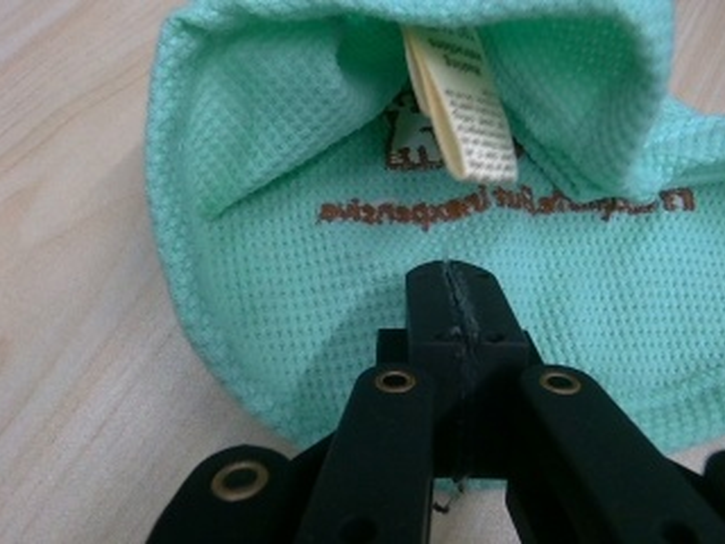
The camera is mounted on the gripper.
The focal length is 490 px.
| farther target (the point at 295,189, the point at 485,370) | the point at 295,189 |
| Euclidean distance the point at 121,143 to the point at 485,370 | 4.2 inches |
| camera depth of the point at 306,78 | 3.4 inches |
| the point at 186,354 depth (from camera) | 4.3 inches |
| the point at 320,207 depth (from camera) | 3.9 inches |
